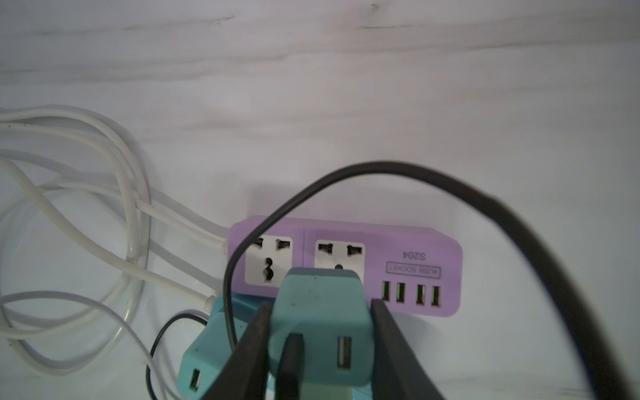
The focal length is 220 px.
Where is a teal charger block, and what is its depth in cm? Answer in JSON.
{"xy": [321, 309], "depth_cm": 8.9}
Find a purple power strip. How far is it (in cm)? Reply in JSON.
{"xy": [412, 256], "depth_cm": 14.4}
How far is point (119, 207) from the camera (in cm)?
20.1
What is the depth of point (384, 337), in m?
0.075
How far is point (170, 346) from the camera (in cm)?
19.9
